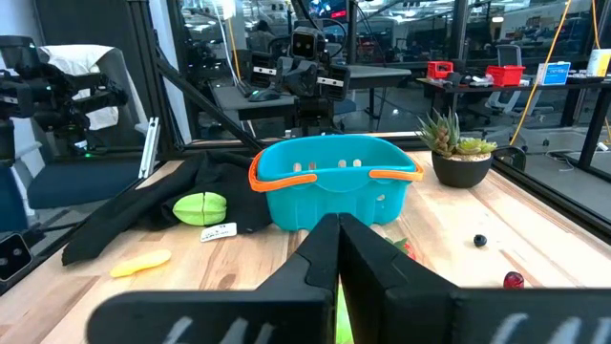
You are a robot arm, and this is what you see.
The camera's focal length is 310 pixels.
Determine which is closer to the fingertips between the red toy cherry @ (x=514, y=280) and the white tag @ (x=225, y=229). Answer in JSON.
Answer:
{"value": "red toy cherry"}
